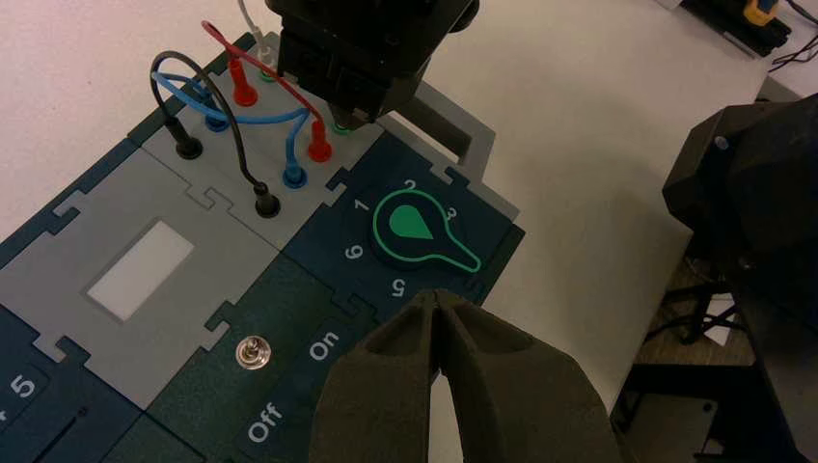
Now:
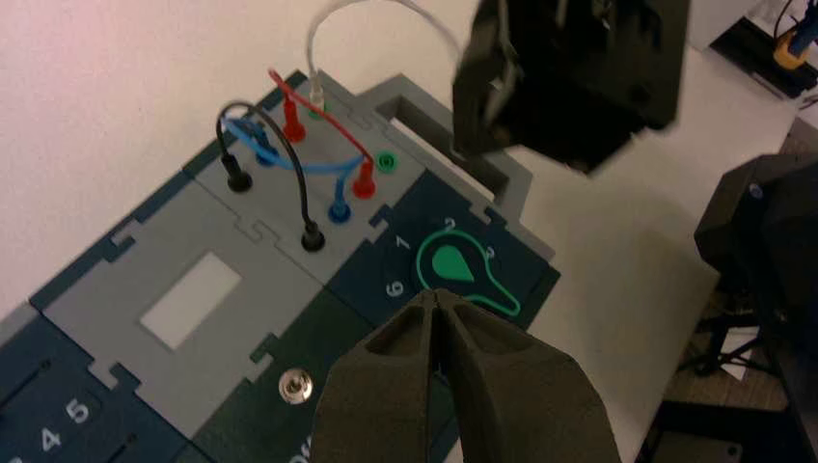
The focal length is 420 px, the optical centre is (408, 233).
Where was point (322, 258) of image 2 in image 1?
[277, 224]
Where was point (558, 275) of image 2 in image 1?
[522, 233]
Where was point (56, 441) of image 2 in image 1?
[1, 417]
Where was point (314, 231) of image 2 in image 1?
[265, 193]
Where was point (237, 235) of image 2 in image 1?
[188, 203]
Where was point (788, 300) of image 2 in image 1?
[751, 250]
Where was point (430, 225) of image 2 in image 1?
[390, 187]
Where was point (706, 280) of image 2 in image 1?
[678, 237]
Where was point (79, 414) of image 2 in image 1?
[24, 389]
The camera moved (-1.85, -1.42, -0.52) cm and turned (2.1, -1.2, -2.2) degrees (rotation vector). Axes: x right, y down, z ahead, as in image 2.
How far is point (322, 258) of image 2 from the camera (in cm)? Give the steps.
Same point in image 1: (277, 224)
Lens distortion: small
With the camera's turn undone = (277, 224) rotated by (-2.1, 1.2, 2.2) degrees = (287, 235)
Parallax in x = 287 − 322 = -35 px
Pixels from centre = 287 − 408 = -121 px
Depth = (focal length × move right − pixels from centre × move ahead) / parallax = (420 × (-1.85) − (-121) × (-0.52)) / (-35) = (-777 − 62.92) / (-35) = -839.92 / (-35) = 24.0 cm
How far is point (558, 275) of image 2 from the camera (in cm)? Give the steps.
Same point in image 1: (522, 233)
Lens distortion: small
With the camera's turn undone = (522, 233) rotated by (-2.1, 1.2, 2.2) degrees = (531, 253)
Parallax in x = 531 − 558 = -27 px
Pixels from centre = 531 − 408 = 123 px
Depth = (focal length × move right − pixels from centre × move ahead) / parallax = (420 × (-1.85) − 123 × (-0.52)) / (-27) = (-777 − (-63.96)) / (-27) = -713.04 / (-27) = 26.4 cm
